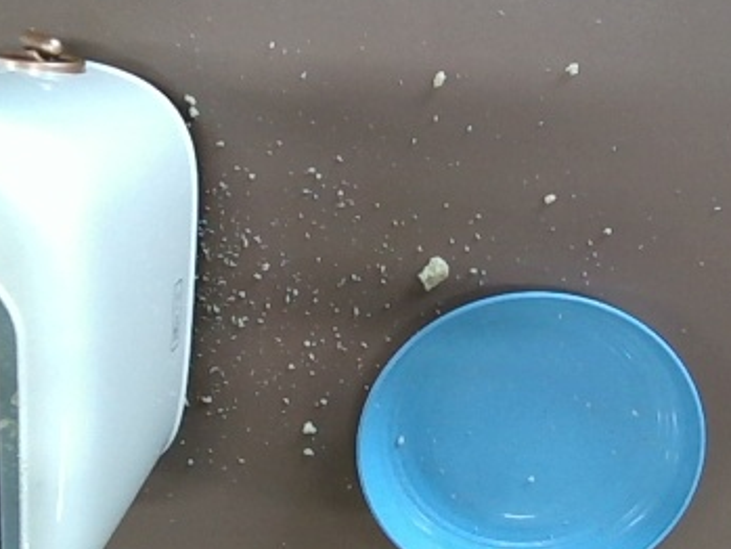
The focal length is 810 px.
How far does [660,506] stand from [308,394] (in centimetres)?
21.9

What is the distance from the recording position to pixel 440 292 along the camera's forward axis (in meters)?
0.46

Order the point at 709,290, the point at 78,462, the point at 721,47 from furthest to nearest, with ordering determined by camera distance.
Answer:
1. the point at 709,290
2. the point at 721,47
3. the point at 78,462

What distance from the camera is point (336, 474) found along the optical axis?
499mm

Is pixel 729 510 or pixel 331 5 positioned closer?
pixel 331 5

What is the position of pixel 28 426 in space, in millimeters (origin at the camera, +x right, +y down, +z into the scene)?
(-125, 56, 312)

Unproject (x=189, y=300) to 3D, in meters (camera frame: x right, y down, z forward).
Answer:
(-0.094, 0.014, 0.448)

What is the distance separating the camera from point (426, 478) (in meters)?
0.49

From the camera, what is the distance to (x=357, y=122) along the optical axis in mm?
426

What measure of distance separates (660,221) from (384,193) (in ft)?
0.50

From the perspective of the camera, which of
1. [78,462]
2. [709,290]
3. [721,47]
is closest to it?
[78,462]

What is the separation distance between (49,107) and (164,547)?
0.31 meters

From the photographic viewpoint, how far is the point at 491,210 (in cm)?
43.7

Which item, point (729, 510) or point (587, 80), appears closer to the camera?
point (587, 80)

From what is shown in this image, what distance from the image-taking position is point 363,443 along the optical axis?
46.5 cm

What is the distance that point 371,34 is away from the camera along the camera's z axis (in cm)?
41.1

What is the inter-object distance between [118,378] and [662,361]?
11.11 inches

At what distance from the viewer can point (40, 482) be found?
321mm

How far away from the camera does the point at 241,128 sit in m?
0.43

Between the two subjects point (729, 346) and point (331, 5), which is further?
point (729, 346)

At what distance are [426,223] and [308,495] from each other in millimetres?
188

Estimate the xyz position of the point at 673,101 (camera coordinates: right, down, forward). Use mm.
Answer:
(161, -90, 410)

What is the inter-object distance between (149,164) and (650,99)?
25.1cm
